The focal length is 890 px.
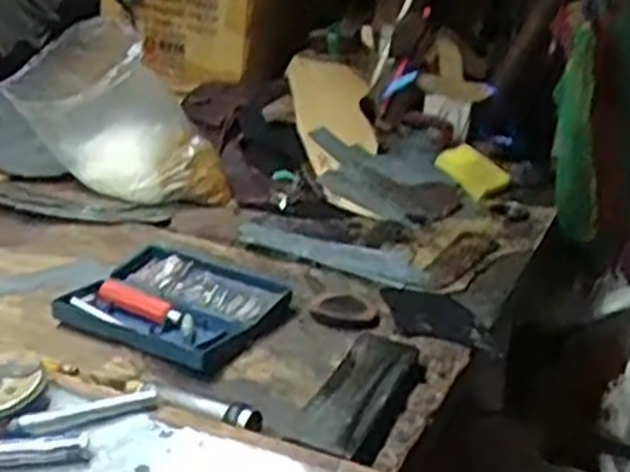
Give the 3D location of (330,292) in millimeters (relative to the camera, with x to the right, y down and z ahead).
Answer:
(14, 50, 784)

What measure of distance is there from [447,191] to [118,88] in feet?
1.245

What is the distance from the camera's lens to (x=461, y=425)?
994 mm

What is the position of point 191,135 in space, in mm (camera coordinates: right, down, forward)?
(-133, -108, 965)

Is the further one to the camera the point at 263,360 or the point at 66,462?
the point at 263,360

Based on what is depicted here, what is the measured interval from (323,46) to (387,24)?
7.74 inches

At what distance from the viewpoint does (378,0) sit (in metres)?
1.228

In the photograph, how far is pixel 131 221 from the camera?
36.77 inches

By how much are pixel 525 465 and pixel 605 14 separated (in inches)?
22.25

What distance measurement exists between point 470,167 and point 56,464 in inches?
23.87

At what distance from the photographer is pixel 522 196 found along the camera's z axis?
1.002 m

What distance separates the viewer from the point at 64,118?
0.891m

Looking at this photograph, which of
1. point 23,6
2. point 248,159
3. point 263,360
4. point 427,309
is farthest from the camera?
point 23,6

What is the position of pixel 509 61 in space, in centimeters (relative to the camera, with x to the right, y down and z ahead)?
(36.1, -32.3, 163.3)

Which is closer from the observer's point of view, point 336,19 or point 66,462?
point 66,462

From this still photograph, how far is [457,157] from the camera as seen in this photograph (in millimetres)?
1010

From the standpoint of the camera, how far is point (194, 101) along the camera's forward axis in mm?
1066

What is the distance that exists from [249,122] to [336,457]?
587 millimetres

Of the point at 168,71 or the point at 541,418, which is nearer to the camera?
the point at 541,418

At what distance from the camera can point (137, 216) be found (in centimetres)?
94.2

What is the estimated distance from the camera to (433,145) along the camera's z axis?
1.092 metres

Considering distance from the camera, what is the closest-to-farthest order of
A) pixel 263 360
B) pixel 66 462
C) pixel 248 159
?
pixel 66 462, pixel 263 360, pixel 248 159

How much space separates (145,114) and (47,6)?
410mm
